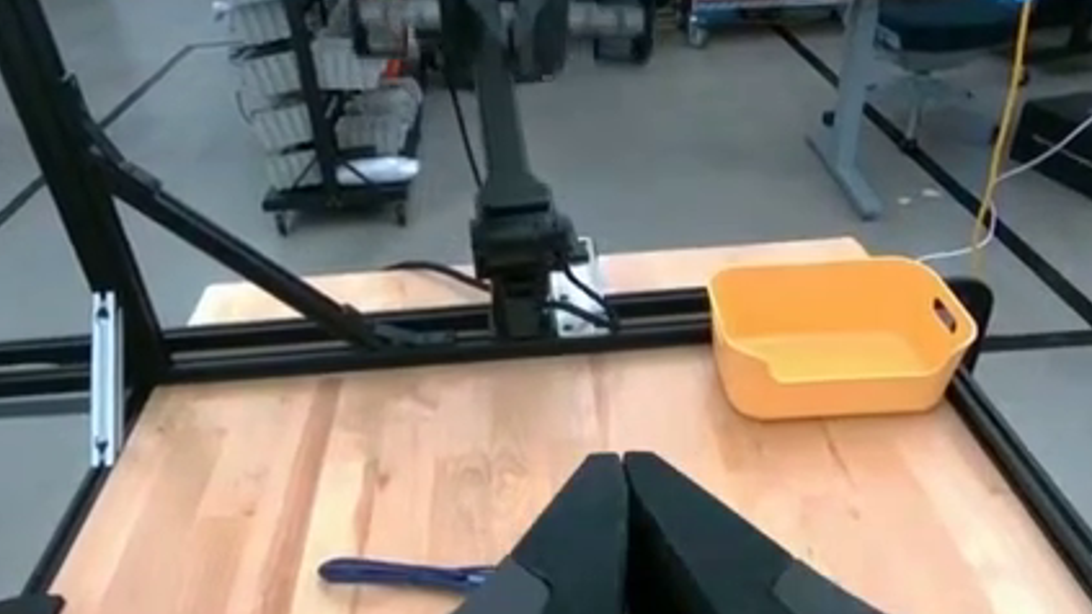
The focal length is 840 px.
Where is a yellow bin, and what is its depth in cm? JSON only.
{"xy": [837, 339], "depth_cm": 76.4}
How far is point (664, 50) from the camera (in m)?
4.256
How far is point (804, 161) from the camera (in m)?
3.050
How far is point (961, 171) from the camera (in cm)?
291.0
